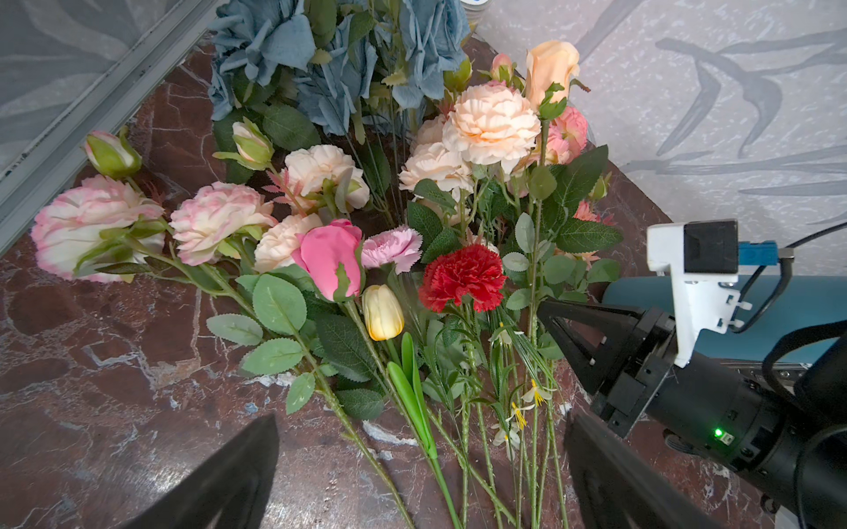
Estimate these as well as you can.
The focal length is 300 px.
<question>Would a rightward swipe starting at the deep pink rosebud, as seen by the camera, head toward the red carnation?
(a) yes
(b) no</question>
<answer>a</answer>
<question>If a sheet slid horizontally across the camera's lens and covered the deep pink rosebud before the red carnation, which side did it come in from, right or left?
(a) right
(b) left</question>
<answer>b</answer>
